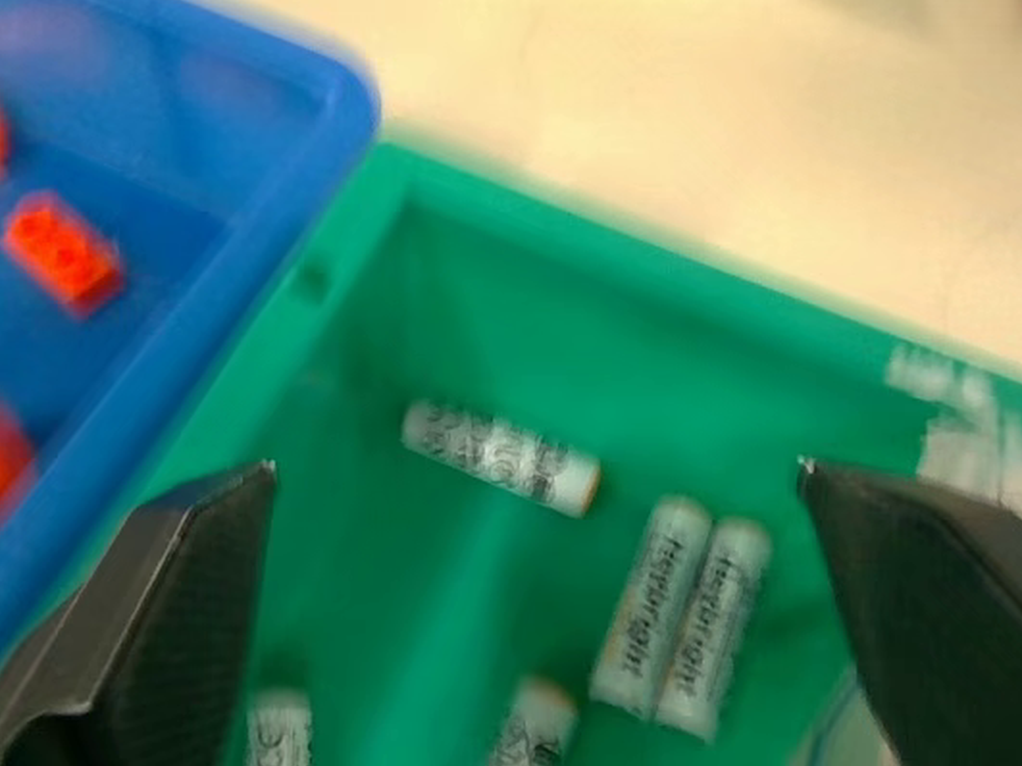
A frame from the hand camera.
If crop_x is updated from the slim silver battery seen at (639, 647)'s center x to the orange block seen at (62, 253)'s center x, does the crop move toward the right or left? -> Left
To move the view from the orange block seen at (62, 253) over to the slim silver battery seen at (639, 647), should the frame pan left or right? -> Right
